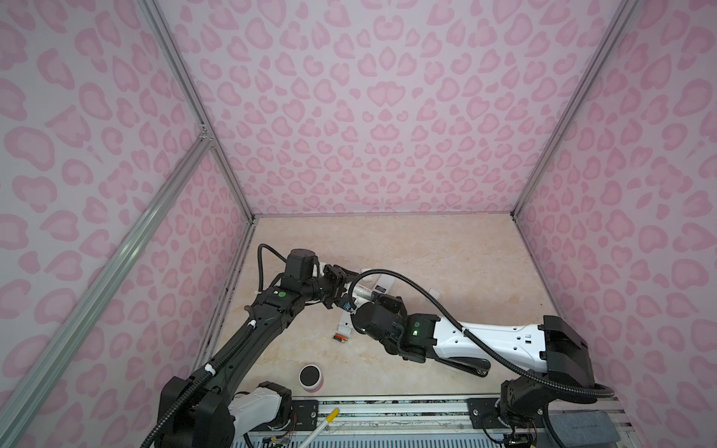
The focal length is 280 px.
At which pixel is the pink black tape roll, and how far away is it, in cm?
(310, 377), 76.6 cm
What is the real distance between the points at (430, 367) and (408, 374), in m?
0.069
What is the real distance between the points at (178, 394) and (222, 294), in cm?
69.5
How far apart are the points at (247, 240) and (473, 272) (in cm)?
91.6
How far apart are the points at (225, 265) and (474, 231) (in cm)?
102.1
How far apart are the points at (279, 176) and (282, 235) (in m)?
0.241
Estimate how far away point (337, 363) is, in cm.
83.9
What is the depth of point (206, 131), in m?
0.917
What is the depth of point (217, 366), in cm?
43.9
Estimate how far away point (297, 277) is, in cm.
61.7
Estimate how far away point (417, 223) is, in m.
1.209
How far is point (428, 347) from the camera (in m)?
0.511
